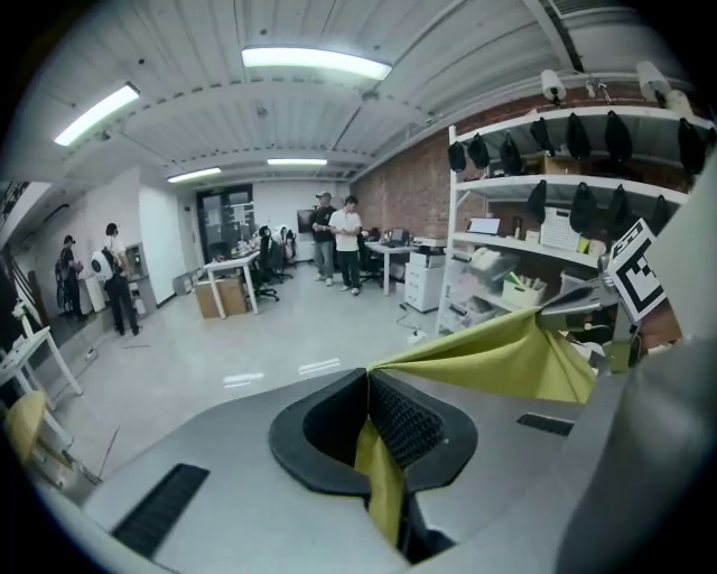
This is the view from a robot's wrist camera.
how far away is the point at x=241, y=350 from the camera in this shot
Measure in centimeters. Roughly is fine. 138 cm from the camera.
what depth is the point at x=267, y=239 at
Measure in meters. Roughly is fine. Around 2.19 m.
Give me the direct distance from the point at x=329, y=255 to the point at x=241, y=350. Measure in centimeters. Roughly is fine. Straight line: 208 cm.
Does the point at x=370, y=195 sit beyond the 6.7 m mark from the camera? No.
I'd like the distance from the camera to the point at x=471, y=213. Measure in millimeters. Depth: 1740 mm.
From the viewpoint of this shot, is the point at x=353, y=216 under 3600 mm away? Yes.
